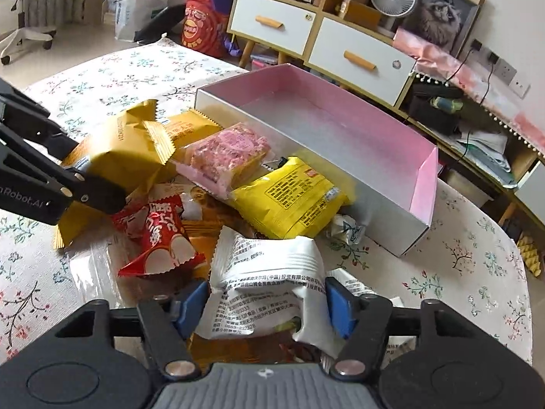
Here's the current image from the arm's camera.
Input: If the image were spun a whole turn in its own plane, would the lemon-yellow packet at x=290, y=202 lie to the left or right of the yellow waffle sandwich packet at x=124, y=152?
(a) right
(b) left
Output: (a)
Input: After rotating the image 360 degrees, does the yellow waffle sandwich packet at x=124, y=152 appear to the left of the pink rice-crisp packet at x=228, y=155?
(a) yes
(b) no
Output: (a)
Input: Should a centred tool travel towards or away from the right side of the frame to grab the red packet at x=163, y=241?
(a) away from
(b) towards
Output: (a)
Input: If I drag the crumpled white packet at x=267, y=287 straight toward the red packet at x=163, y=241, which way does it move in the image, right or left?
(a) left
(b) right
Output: (a)
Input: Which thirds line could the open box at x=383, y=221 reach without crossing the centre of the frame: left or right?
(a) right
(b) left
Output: (a)
